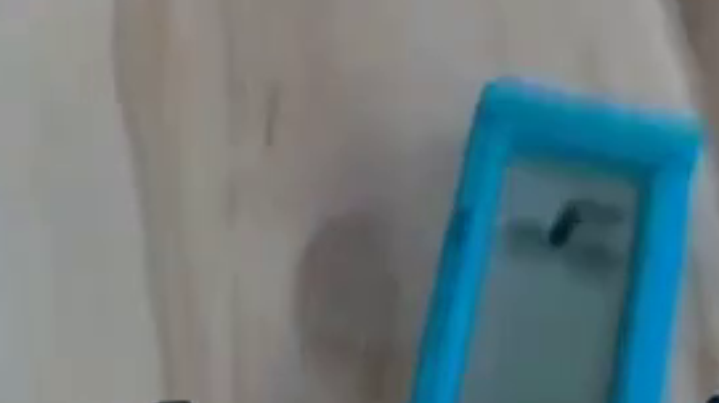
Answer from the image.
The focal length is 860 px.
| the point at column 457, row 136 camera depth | 15cm |
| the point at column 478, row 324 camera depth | 12cm |
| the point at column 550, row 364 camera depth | 12cm |
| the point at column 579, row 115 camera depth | 13cm |
